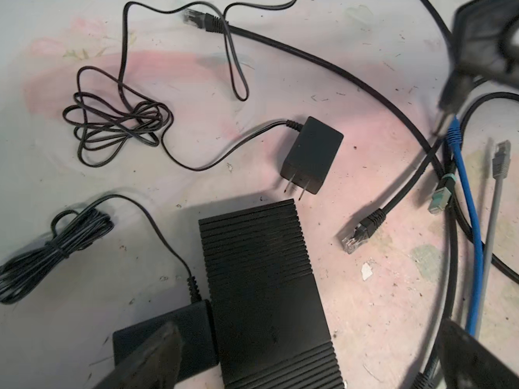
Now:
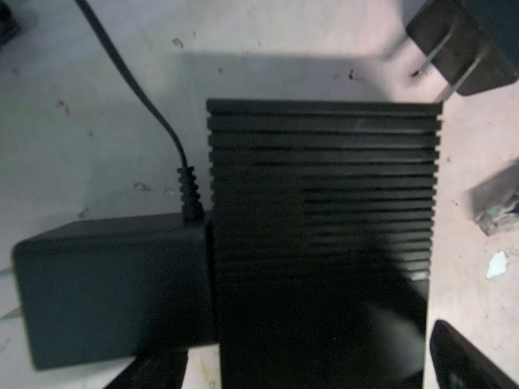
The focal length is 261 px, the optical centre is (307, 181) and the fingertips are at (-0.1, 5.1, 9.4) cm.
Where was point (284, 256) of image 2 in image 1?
[242, 284]
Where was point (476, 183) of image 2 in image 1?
[337, 231]
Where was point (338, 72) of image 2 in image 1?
[255, 199]
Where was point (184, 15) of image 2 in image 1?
[181, 194]
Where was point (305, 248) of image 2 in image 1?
[252, 281]
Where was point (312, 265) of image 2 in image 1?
[258, 289]
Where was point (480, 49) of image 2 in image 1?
[304, 176]
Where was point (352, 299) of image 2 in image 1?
[282, 302]
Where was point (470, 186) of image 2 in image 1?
[335, 233]
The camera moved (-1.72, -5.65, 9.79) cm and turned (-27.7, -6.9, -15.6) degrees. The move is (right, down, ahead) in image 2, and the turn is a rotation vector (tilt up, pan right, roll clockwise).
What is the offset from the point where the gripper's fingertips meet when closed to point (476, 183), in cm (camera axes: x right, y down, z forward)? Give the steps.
Match in image 1: (337, 231)
Lens distortion: small
Corrected for the turn = (337, 231) rotated by (27.7, 6.9, 15.6) degrees = (373, 114)
Shift in x = 373 - 476 = -103 px
Pixels from centre = 373 - 307 = 66 px
Depth = (focal length * move right - pixels from centre * move ahead) / shift = (261 * (-1.72) - 66 * 9.79) / (-103) = (-448.92 - 646.14) / (-103) = -1095.06 / (-103) = 10.6 cm
Right of the camera = (x - centre x) * depth / focal length = (476 - 307) * 10.6 / 261 = 6.9 cm
Down from the camera = (y - centre y) * depth / focal length = (183 - 181) * 10.6 / 261 = 0.1 cm
Offset = (right, down, depth) - fingertips = (6.9, 0.1, 10.6) - (-0.1, 5.1, 9.4) = (7.0, -5.0, 1.2) cm
Between the fingers? no
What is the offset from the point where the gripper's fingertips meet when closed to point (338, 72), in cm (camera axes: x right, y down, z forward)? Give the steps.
Match in image 1: (255, 199)
Lens distortion: small
Corrected for the turn = (255, 199) rotated by (27.7, 6.9, 15.6) degrees = (299, 56)
Shift in x = 299 - 338 = -39 px
Pixels from centre = 299 - 307 = -8 px
Depth = (focal length * move right - pixels from centre * move ahead) / shift = (261 * (-1.72) - (-8) * 9.79) / (-39) = (-448.92 - (-78.32)) / (-39) = -370.6 / (-39) = 9.5 cm
Right of the camera: about 1.2 cm
Down from the camera: about -3.8 cm
Offset = (right, down, depth) - fingertips = (1.2, -3.8, 9.5) - (-0.1, 5.1, 9.4) = (1.3, -8.9, 0.1) cm
Between the fingers? no
